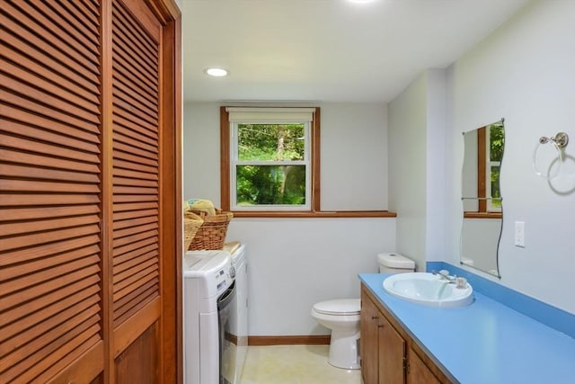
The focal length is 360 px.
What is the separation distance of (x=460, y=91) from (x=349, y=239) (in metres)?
1.55

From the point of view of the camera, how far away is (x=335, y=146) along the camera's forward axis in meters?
3.49

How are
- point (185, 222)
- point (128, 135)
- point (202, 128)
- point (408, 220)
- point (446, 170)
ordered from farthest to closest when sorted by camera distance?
point (202, 128) → point (408, 220) → point (446, 170) → point (185, 222) → point (128, 135)

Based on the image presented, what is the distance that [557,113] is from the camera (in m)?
1.48

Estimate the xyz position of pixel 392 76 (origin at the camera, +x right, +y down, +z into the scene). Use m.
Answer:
(0.77, -0.85, 2.68)

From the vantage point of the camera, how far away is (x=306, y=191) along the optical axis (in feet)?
11.6

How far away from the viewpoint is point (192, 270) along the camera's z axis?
187 centimetres

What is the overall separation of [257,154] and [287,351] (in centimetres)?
182

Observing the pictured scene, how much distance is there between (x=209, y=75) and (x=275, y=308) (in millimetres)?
2054

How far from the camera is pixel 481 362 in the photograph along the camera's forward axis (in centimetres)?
122

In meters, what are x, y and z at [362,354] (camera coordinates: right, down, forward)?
(0.51, 1.10, 2.47)

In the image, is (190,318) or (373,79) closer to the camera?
(190,318)

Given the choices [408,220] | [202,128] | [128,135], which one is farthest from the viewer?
[202,128]

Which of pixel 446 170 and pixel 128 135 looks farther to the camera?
pixel 446 170

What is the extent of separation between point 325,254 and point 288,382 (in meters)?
1.10

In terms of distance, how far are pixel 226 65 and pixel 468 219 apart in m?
1.82

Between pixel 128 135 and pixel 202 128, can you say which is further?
pixel 202 128

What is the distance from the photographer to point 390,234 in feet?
10.7

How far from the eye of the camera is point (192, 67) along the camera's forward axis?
2.49 m

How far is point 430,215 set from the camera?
98.6 inches

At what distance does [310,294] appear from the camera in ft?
10.8

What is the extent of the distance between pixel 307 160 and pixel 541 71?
7.10 ft

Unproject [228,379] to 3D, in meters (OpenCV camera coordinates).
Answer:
(-0.35, 1.12, 2.16)
